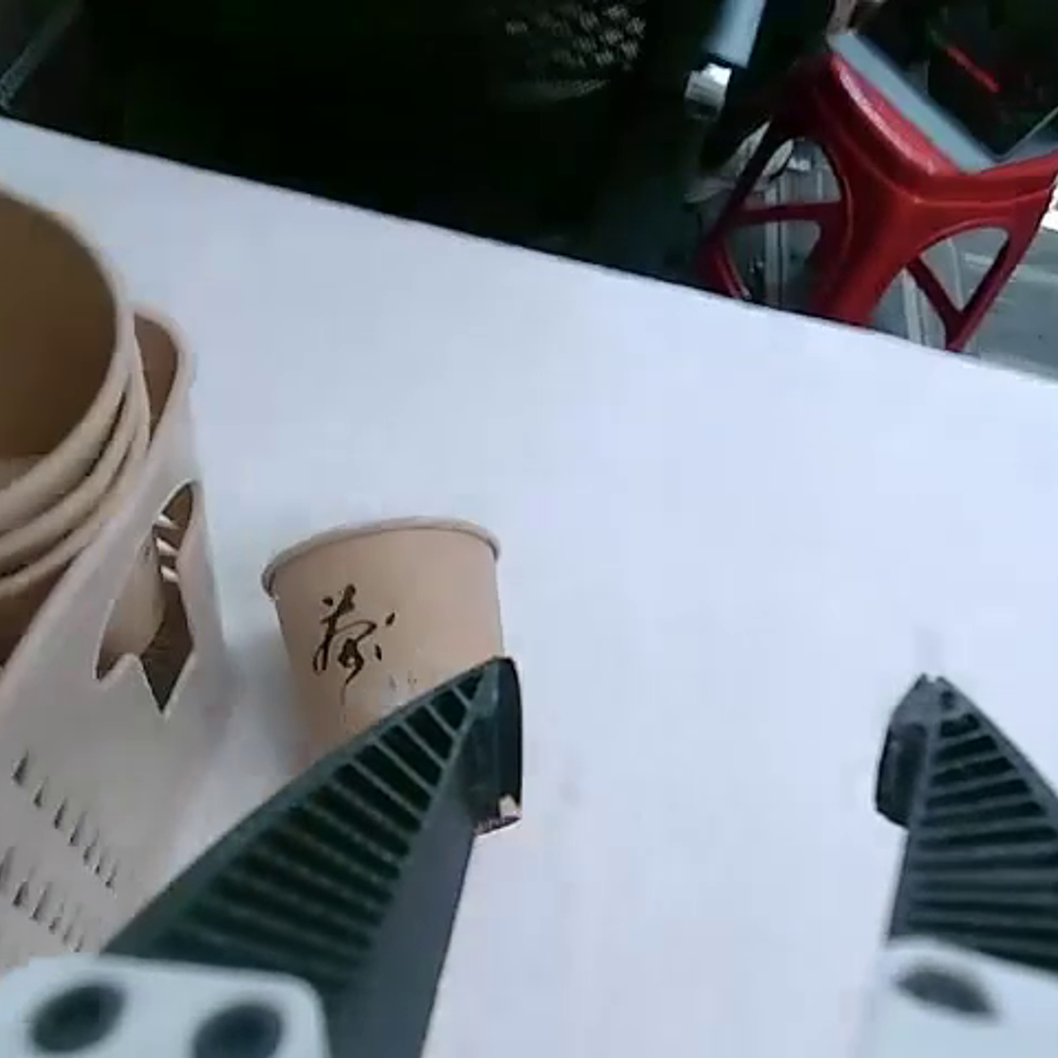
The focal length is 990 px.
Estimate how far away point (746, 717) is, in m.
0.36
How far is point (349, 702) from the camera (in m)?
0.26
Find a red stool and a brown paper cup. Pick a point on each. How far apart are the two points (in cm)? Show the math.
Red stool: pixel (907, 197), depth ≈ 113.7 cm
Brown paper cup: pixel (389, 605), depth ≈ 26.2 cm
Difference in the image plane ≈ 58.2 cm
Depth difference = 113.7 - 26.2 = 87.5 cm
Distance = √(difference in the image plane² + depth difference²) = √(58.2² + 87.5²) = 105.1 cm
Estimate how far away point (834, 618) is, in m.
0.39
